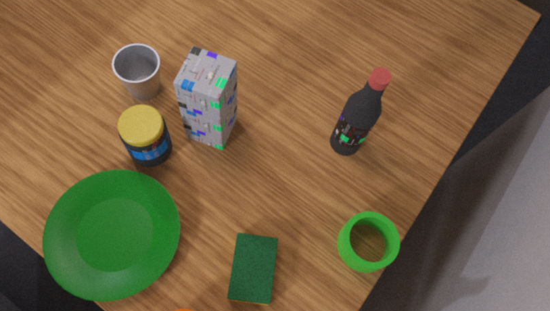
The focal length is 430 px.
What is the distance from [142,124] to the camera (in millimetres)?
710

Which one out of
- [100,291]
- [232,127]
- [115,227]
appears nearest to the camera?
[100,291]

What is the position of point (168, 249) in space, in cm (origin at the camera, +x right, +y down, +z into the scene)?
(-17.7, 15.6, 72.0)

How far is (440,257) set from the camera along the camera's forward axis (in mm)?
1057

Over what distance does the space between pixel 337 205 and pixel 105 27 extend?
60.0 cm

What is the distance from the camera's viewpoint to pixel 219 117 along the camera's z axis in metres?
0.70

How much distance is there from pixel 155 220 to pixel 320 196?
0.30 m

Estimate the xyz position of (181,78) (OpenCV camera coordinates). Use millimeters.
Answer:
(-140, -115, 650)

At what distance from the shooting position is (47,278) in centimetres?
155.1

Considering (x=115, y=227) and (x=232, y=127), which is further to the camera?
(x=232, y=127)

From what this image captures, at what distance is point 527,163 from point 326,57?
489mm

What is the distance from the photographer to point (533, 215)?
0.74 metres

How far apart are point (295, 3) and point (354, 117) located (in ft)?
1.28

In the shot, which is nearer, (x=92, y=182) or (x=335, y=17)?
(x=92, y=182)

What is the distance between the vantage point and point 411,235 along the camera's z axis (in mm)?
1522

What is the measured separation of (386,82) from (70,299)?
1407mm

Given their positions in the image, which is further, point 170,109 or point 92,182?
point 170,109

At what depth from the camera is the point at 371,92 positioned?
2.144ft

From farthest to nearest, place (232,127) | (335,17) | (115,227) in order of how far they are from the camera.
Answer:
(335,17), (232,127), (115,227)

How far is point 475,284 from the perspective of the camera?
0.77 meters

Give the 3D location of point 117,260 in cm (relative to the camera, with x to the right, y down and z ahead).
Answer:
(-26.3, 17.5, 71.9)

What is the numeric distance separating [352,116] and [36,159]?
0.57m

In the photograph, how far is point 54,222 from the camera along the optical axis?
72.2 centimetres
